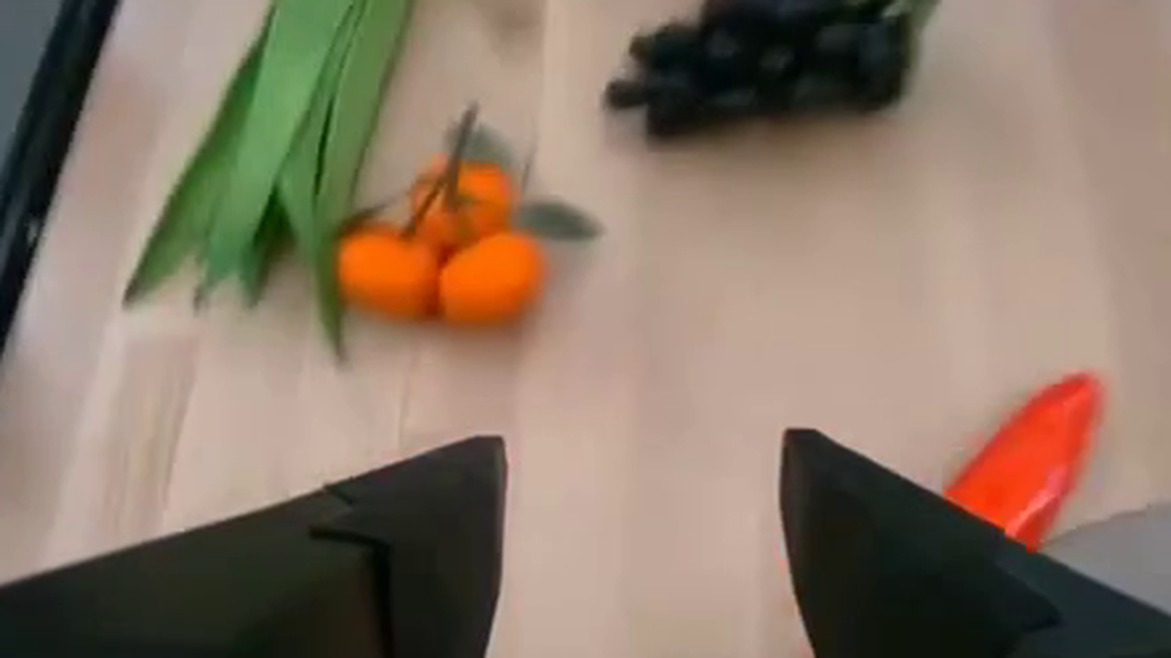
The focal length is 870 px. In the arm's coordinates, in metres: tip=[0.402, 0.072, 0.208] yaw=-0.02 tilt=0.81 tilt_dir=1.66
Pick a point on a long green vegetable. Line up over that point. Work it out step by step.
Long green vegetable: at (261, 198)
Where the gripper would land: (665, 654)
Offset right in the image ≈ -0.155 m
Offset up in the image ≈ 0.173 m
Image right, in the arm's axes = (cos(yaw), sin(yaw)) = (cos(-0.02), sin(-0.02)) = (1.000, -0.020)
Image up, in the arm's axes = (-sin(yaw), cos(yaw)) = (0.020, 1.000)
Move = offset right × image right + offset up × image up = -0.155 × (1.000, -0.020) + 0.173 × (0.020, 1.000) = (-0.152, 0.176) m
Goal = tip + move = (0.402, 0.072) + (-0.152, 0.176) = (0.250, 0.248) m
Distance to move = √((-0.152)² + 0.176²) = 0.233 m
Lined up before moving (within 0.02 m)? 0.233 ≥ 0.02, so no
